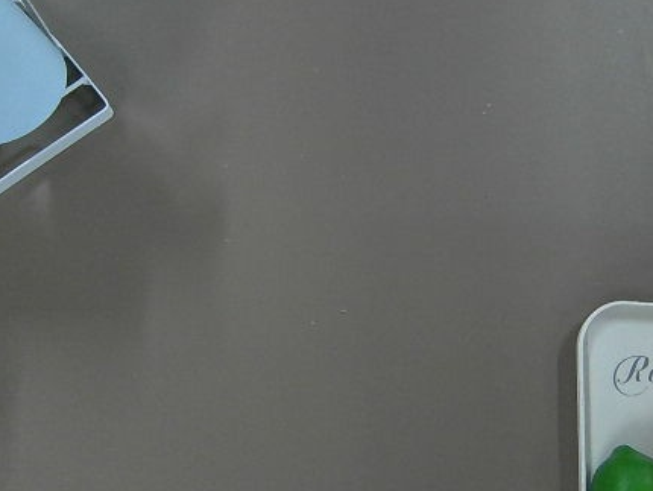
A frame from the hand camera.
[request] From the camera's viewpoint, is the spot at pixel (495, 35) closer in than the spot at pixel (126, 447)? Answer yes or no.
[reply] no
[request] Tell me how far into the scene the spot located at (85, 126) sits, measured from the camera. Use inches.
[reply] The depth is 19.0 inches.
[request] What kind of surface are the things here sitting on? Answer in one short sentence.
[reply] They are on a plain, flat grey-brown surface with a few tiny specks on it.
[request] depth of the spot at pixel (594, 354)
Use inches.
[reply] Roughly 18.5 inches.
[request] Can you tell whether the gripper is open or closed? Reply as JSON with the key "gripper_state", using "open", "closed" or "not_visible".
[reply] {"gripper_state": "not_visible"}
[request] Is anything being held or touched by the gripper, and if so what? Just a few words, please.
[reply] Nothing that can be seen
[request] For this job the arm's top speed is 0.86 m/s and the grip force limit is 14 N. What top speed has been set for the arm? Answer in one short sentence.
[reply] The arm's top speed is set to 0.86 m/s.
